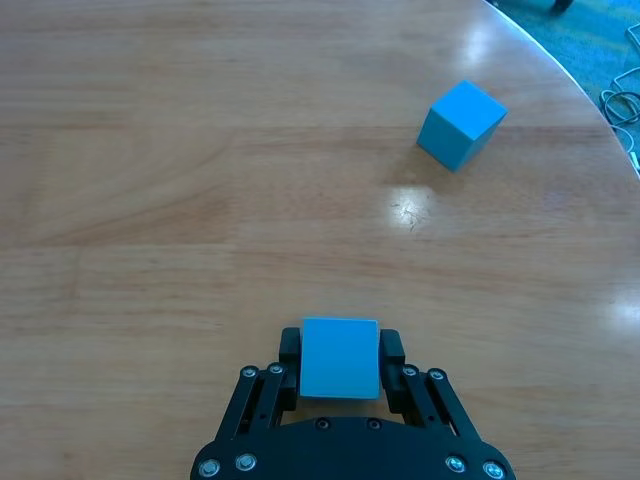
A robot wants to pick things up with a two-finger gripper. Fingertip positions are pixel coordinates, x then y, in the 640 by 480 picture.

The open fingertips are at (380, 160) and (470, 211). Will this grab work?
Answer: No

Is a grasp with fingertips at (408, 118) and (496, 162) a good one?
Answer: Yes

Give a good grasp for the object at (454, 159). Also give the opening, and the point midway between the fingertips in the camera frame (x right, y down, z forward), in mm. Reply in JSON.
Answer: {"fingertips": [[416, 117], [490, 162]], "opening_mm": 50, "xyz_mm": [79, -60, 226]}

